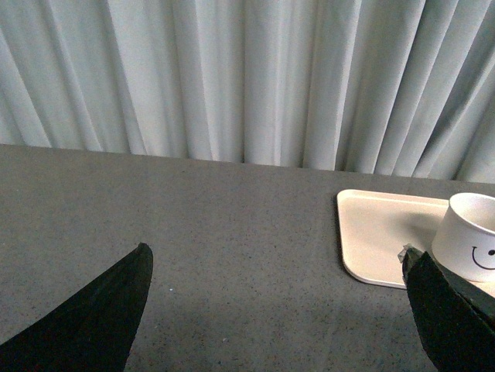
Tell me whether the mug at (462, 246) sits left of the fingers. No
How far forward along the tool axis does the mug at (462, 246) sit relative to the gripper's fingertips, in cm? 20.9 cm
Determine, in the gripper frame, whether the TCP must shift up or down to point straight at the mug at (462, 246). Down
